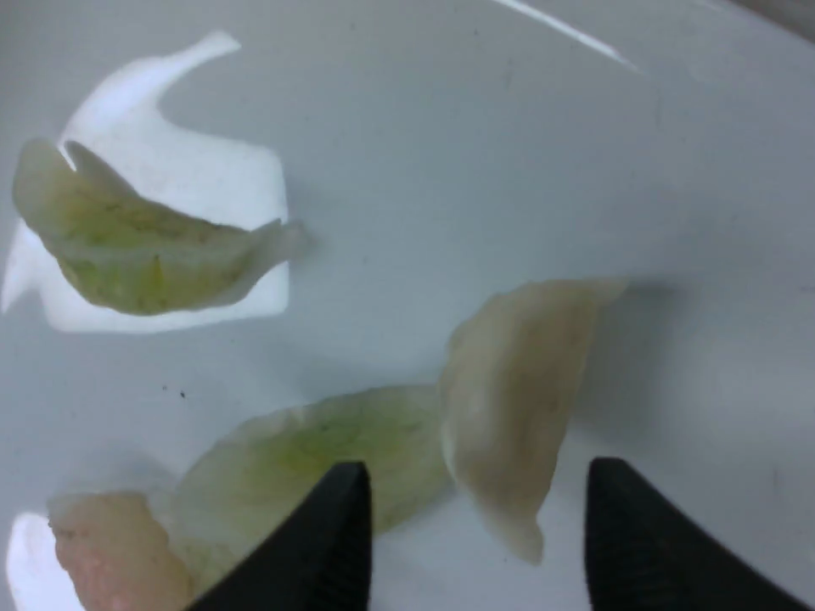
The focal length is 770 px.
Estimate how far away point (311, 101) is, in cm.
17.9
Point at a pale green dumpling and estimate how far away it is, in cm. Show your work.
Position in the image: (151, 261)
Opposite edges: (12, 197), (254, 285)
Apparent span = √((254 − 12)² + (285 − 197)²) = 258 px
Physical span ≈ 6.0 cm
Distance = focal length × physical span ÷ apparent span = 770 × 6.0 ÷ 258 = 17.9 cm
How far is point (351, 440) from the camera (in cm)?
17.7
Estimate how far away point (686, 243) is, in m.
0.174
